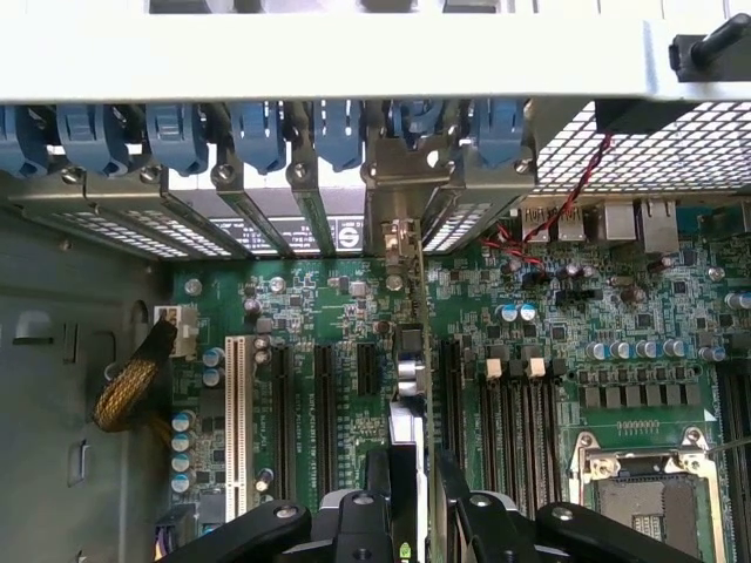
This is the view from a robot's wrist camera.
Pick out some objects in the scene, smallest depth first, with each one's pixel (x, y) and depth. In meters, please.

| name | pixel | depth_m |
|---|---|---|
| blue plastic clip | [92, 137] | 0.110 |
| blue plastic clip | [175, 131] | 0.111 |
| blue plastic clip | [257, 129] | 0.112 |
| blue plastic clip | [496, 130] | 0.114 |
| blue plastic clip | [338, 141] | 0.115 |
| blue plastic clip | [413, 120] | 0.117 |
| white expansion slot | [239, 366] | 0.217 |
| black memory slot | [283, 387] | 0.225 |
| black memory slot | [450, 351] | 0.226 |
| black memory slot | [324, 366] | 0.226 |
| black memory slot | [529, 448] | 0.226 |
| black memory slot | [509, 446] | 0.226 |
| black memory slot | [369, 380] | 0.226 |
| blue capacitor | [507, 312] | 0.227 |
| black memory slot | [548, 392] | 0.228 |
| black memory slot | [488, 392] | 0.228 |
| red wire | [508, 245] | 0.230 |
| green motherboard | [576, 370] | 0.233 |

